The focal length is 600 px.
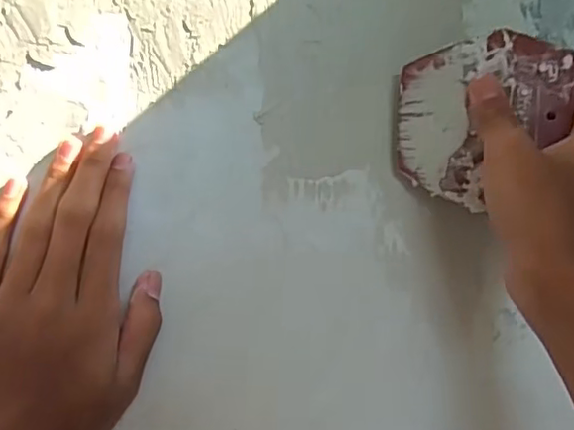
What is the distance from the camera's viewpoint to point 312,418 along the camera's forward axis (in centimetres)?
34.5

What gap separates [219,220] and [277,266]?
4.2 cm

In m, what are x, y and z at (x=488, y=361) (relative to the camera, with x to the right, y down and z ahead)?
(0.124, 0.090, 0.376)

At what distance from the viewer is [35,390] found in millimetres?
263

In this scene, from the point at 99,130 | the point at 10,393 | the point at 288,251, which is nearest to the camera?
the point at 10,393

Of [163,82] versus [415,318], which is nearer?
[163,82]

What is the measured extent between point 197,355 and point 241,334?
0.026 m

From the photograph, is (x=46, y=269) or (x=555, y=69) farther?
(x=555, y=69)

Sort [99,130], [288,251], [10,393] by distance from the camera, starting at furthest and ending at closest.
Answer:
[288,251] → [99,130] → [10,393]

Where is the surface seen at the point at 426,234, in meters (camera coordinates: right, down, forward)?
(0.085, 0.012, 0.371)

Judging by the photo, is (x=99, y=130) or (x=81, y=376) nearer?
(x=81, y=376)

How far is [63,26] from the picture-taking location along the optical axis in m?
0.309

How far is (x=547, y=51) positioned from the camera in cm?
33.4

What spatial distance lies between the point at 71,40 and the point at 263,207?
0.136 m

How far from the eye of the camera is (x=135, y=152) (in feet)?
1.049

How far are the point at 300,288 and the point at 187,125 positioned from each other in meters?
0.113

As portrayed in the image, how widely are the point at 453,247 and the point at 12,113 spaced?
10.38 inches

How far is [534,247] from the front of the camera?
0.279 m

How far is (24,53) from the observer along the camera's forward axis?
0.301 meters

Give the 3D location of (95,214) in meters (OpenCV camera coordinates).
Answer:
(-0.094, 0.000, 0.292)

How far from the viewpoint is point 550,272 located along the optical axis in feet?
0.896

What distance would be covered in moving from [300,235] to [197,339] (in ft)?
0.272

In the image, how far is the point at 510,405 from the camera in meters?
0.380
